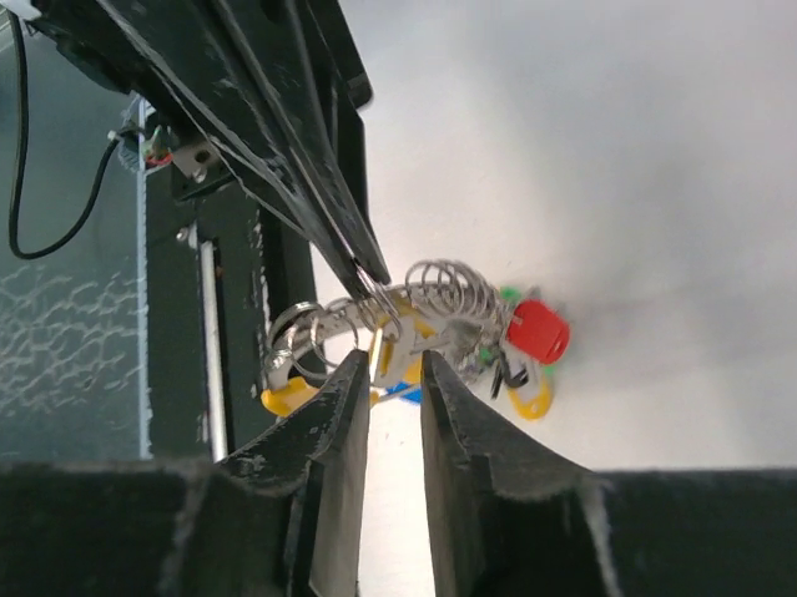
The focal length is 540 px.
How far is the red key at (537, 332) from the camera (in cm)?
23.8
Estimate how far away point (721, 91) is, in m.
0.303
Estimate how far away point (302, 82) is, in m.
0.149
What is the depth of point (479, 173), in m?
0.354
